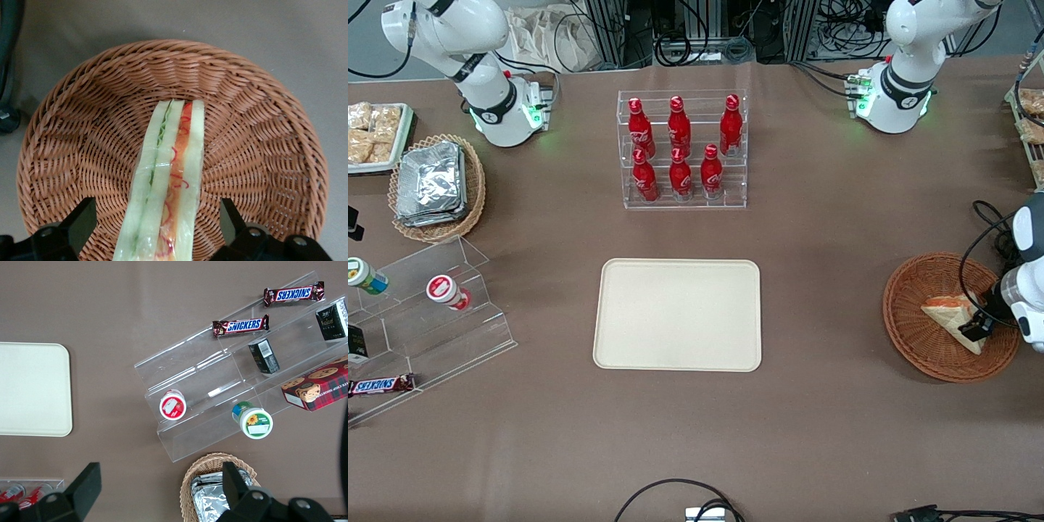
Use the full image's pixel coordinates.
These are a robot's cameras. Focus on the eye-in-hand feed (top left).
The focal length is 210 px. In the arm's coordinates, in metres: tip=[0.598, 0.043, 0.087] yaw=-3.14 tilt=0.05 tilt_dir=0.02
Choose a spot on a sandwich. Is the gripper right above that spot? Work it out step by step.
Sandwich: at (168, 180)
Going straight down, the gripper lands at: (159, 200)
Gap right in the picture ≈ 0.007 m
Gap up in the picture ≈ 0.019 m
Picture right, in the arm's axes = (cos(yaw), sin(yaw)) = (cos(-3.14), sin(-3.14)) = (-1.000, -0.002)
Picture up, in the arm's axes = (-sin(yaw), cos(yaw)) = (0.002, -1.000)
Move = gap right × picture right + gap up × picture up = 0.007 × (-1.000, -0.002) + 0.019 × (0.002, -1.000) = (-0.007, -0.019) m
Goal = tip + move = (0.598, 0.043) + (-0.007, -0.019) = (0.591, 0.024) m
Length of the move = √((-0.007)² + (-0.019)²) = 0.02025 m
Lined up (within 0.02 m)? 0.02025 ≥ 0.02, so no
